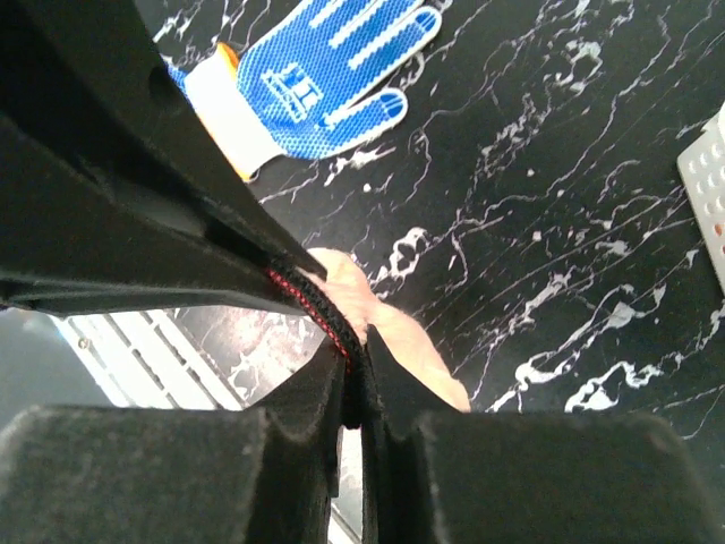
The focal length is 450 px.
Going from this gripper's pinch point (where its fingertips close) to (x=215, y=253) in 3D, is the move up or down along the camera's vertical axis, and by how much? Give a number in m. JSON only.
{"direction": "up", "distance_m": 0.025}

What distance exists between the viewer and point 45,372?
41.0cm

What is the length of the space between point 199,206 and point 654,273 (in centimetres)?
32.0

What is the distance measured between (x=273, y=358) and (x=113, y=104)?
310 millimetres

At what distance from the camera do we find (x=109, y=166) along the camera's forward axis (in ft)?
0.28

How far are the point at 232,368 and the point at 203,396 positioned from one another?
0.04 m

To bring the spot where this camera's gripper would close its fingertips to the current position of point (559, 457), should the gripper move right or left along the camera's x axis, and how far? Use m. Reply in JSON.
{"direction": "right", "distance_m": 0.016}

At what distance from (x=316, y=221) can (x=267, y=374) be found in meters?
0.13

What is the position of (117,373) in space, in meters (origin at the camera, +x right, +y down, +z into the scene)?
(-0.220, 0.086, 0.395)

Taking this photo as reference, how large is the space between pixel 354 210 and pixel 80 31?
0.30 m

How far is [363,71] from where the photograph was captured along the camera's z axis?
1.201ft

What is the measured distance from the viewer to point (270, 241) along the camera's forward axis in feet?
0.38

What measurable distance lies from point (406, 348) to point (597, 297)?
7.92 inches

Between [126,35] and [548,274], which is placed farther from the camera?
[548,274]

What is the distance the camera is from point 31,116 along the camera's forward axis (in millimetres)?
72

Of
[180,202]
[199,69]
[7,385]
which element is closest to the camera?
[180,202]

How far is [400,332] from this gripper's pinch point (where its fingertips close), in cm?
4.0

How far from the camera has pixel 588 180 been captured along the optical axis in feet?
1.07

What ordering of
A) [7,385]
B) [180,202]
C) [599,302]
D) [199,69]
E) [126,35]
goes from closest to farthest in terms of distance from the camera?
[126,35] < [180,202] < [599,302] < [199,69] < [7,385]

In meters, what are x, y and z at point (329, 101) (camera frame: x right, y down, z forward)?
(-0.029, -0.147, 0.370)

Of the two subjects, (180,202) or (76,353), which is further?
(76,353)

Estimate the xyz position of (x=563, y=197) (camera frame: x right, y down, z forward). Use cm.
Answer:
(14.8, -5.9, 32.7)

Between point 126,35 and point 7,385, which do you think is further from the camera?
point 7,385

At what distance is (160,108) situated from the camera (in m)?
0.08

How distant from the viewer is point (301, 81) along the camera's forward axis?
37.7cm

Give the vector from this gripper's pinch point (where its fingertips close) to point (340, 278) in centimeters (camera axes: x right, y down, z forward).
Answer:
(-0.7, -1.9, 3.1)

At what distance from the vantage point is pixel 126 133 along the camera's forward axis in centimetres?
7.7
